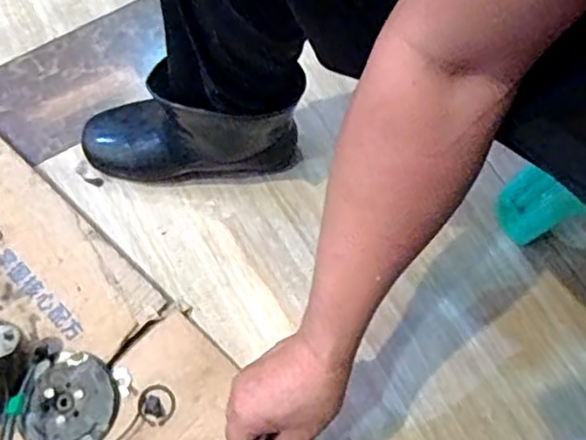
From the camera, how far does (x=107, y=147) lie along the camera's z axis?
75.0 cm

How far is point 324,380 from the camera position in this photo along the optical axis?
0.468 meters

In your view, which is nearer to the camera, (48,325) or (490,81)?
(490,81)

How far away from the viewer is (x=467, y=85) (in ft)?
1.169

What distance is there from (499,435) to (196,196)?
0.431m

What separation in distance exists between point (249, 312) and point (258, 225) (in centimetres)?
10.4

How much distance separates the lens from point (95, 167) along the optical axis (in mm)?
761

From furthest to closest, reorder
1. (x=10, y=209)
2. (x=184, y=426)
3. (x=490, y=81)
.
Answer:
(x=10, y=209) → (x=184, y=426) → (x=490, y=81)

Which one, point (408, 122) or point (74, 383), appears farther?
point (74, 383)

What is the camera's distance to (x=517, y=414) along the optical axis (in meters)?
0.675

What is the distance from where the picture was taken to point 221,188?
766 mm

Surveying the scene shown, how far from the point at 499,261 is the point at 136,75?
0.500 metres

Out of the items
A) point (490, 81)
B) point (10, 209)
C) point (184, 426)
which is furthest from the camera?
point (10, 209)

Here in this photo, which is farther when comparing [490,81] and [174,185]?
[174,185]

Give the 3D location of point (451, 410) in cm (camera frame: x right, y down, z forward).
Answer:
(16.9, 20.3, 67.5)

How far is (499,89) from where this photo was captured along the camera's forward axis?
362mm

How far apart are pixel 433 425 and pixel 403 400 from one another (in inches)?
1.57

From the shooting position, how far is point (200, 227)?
0.748 m

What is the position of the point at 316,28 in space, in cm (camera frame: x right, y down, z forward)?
(1.6, -13.1, 43.8)

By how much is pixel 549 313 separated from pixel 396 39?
47.3cm

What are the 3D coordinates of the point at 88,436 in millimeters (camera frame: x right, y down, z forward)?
(-208, 221, 654)

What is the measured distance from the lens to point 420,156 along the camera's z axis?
0.371 metres

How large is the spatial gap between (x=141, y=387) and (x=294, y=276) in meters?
0.202
